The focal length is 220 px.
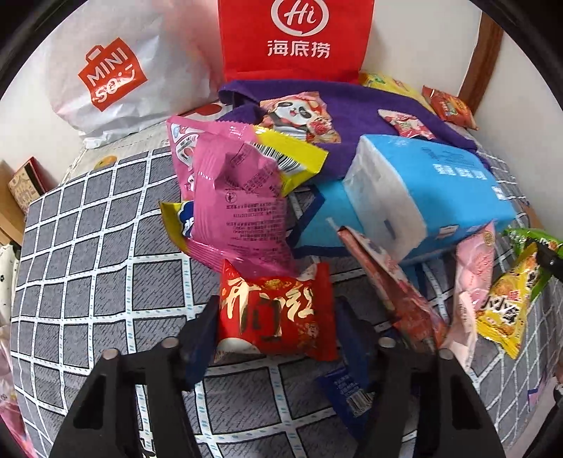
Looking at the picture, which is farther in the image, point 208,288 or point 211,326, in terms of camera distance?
point 208,288

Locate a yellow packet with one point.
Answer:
[507, 314]

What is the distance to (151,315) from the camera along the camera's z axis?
0.371 feet

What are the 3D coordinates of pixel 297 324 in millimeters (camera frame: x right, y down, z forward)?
(9, 36, 94)

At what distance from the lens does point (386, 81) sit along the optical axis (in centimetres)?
29.1

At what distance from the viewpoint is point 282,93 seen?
260 mm

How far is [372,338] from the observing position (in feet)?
0.245

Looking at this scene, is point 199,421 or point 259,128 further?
point 259,128

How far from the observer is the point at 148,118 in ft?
0.785

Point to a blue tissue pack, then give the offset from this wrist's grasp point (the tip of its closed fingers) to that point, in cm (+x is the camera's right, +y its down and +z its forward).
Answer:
[429, 190], offset (8.8, -6.6, -3.1)

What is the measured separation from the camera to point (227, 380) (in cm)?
9.6

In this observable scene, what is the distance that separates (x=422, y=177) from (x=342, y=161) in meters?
0.068

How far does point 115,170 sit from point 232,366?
0.219 m

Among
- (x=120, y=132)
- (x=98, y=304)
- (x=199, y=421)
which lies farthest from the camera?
(x=120, y=132)

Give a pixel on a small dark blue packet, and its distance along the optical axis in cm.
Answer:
[348, 395], 8.5 cm

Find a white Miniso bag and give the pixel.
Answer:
(116, 70)

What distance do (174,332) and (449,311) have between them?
188 mm

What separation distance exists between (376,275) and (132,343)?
148mm

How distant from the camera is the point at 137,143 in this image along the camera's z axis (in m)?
0.224

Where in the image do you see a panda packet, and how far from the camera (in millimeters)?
[303, 116], 167 millimeters

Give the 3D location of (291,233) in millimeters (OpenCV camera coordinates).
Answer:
(9, -8, 146)

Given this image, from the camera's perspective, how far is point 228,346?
3.61 inches
